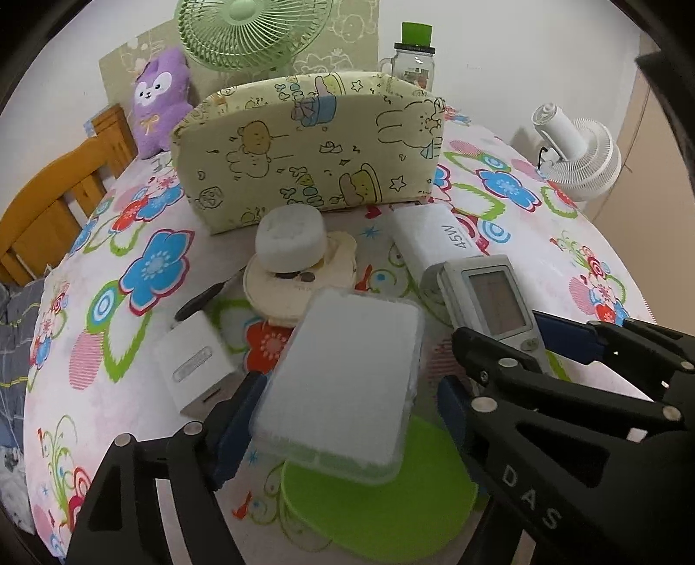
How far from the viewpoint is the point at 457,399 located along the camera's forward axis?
0.073 m

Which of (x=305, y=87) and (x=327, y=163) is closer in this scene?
(x=327, y=163)

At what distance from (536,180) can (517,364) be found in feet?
1.104

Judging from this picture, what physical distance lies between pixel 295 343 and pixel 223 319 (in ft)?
0.244

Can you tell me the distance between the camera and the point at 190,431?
6.2 cm

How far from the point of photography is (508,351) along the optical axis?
8.5 centimetres

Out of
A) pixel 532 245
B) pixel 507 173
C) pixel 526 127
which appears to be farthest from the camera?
pixel 526 127

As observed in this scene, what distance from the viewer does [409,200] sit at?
0.224m

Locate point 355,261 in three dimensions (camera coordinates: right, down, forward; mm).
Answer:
(5, -14, 176)

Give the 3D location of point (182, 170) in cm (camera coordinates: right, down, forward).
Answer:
(-11.5, -8.1, 15.1)

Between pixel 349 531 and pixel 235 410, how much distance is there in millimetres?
78

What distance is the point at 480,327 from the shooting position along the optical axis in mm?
117

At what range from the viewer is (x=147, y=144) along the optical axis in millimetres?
350

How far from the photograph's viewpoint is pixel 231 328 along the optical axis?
0.154 m

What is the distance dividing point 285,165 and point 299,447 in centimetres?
17.2

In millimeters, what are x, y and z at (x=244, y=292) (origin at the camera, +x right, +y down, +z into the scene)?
(-65, 6, 162)

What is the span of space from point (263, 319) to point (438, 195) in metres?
0.193

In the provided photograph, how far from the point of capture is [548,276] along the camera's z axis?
0.581 ft

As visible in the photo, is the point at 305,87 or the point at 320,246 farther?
the point at 305,87

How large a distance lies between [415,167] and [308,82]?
0.173 meters

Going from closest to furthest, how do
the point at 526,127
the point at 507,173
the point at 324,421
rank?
the point at 324,421 < the point at 507,173 < the point at 526,127

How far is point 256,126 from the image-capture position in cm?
14.4
